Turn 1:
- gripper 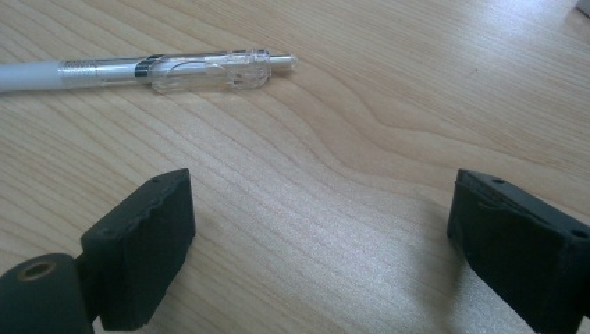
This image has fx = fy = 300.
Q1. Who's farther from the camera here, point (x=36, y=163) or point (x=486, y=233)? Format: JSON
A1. {"estimate": "point (x=36, y=163)"}

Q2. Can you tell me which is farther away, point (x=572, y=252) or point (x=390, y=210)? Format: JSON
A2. {"estimate": "point (x=390, y=210)"}

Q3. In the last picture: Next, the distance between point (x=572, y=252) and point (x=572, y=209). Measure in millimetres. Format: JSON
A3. {"estimate_mm": 68}

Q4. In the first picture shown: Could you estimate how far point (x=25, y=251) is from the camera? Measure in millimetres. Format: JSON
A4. {"estimate_mm": 100}

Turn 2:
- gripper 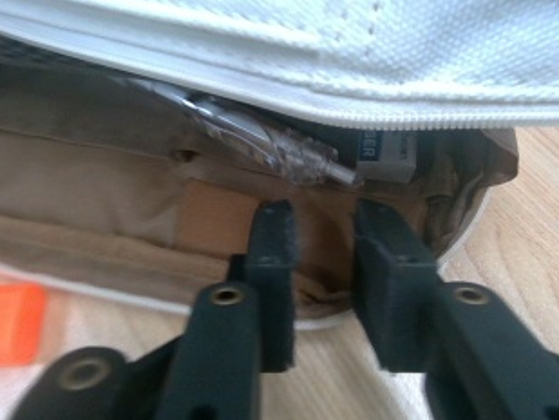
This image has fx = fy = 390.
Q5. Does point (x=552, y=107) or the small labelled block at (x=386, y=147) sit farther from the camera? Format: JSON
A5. {"estimate": "small labelled block at (x=386, y=147)"}

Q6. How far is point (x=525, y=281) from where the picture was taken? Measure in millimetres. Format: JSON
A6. {"estimate_mm": 120}

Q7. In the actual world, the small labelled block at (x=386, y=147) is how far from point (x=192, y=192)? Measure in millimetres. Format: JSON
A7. {"estimate_mm": 65}

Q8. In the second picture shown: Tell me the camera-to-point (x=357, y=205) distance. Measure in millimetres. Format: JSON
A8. {"estimate_mm": 115}

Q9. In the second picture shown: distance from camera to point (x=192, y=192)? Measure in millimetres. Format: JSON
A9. {"estimate_mm": 131}

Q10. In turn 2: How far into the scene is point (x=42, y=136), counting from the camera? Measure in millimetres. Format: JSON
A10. {"estimate_mm": 153}

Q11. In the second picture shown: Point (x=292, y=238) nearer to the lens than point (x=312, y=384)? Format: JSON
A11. {"estimate": true}

